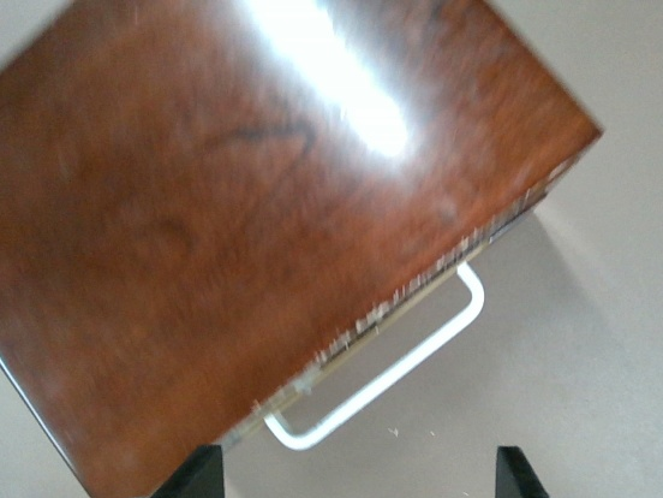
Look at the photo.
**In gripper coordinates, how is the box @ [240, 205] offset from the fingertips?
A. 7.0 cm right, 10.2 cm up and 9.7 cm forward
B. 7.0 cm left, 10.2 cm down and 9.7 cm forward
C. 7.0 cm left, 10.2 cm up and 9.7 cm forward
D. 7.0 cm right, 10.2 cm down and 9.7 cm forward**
C. 7.0 cm left, 10.2 cm up and 9.7 cm forward

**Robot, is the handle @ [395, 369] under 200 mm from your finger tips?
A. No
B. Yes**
B. Yes

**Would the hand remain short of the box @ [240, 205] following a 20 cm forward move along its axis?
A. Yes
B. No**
B. No

